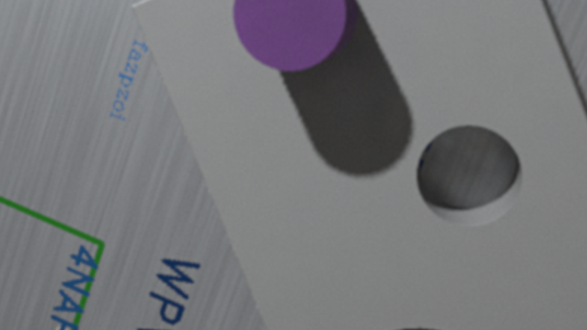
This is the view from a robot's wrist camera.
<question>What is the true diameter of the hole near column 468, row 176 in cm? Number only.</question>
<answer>2.4</answer>
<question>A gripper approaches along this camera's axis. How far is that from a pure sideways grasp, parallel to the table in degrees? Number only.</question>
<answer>75</answer>
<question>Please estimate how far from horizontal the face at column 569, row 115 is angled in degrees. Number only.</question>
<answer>0</answer>
